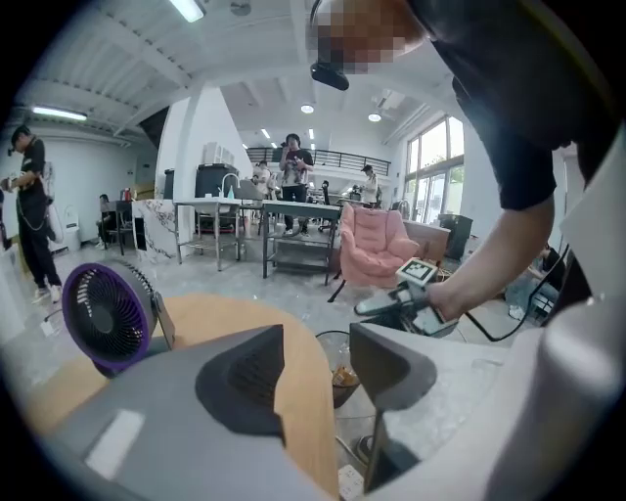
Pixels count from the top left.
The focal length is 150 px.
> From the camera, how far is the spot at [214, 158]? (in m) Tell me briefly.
Maybe 2.57 m.
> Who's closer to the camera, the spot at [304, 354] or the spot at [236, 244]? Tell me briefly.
The spot at [304, 354] is nearer.
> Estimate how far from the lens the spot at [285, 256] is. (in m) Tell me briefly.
Its depth is about 1.69 m.
